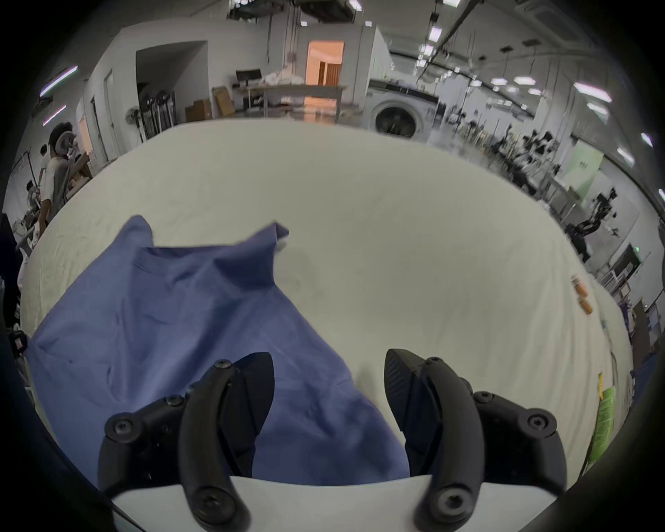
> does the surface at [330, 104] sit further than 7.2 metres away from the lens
No.
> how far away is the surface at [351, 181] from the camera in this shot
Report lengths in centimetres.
30.1
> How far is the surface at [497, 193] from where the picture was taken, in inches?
16.1
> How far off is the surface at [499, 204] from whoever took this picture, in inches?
13.9
